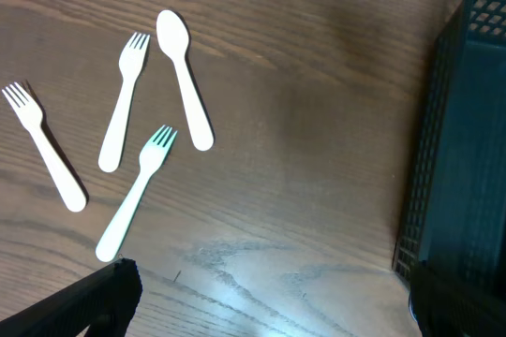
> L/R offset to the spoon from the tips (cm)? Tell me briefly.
11.0 cm left or so.
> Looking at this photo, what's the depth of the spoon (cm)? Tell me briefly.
33.7 cm or so.
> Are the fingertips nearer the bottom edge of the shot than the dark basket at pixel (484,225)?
Yes.
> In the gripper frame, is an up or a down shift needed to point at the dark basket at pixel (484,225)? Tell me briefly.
You'd move down.
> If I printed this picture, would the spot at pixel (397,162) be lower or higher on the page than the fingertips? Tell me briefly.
The spot at pixel (397,162) is higher in the picture.
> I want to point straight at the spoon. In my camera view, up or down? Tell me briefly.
Shift up, then it points at the spoon.
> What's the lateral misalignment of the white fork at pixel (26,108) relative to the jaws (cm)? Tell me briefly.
About 27.5 cm left.
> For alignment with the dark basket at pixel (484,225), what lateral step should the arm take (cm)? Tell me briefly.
21.8 cm right, approximately.
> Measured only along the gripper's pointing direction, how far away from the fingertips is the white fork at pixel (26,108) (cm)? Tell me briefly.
26.3 cm more.
